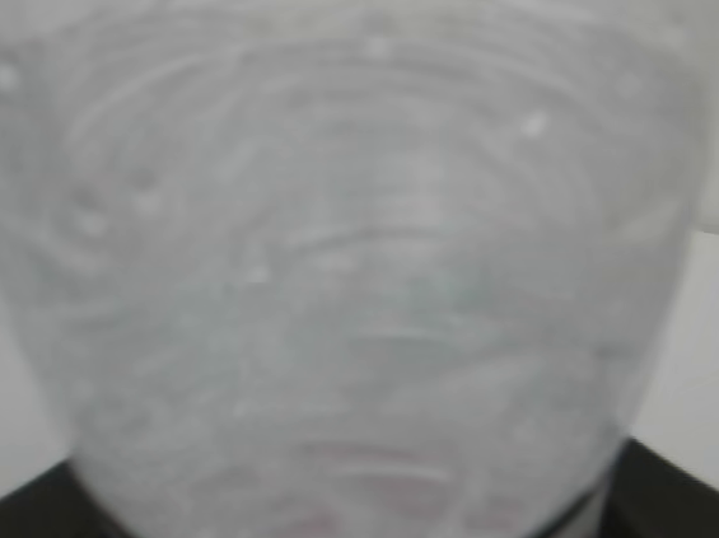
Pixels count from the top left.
1. Find the distance between the point at column 713, row 392 and the point at column 666, row 380. Answer in millimeters. Reply in plain English.
About 22 mm.
2. need distance the point at column 653, row 400 to the point at column 14, row 379
Answer in millimeters. Reply in plain English.
They're about 329 mm apart.
3. I'd like the distance from the camera to the point at column 653, row 400. Answer in millimeters. Reply in plain English.
Estimated at 323 mm.
4. Which of the point at column 703, row 300 and the point at column 713, row 392 is at the greater distance from the camera? Reply in plain English.
The farther one is the point at column 703, row 300.
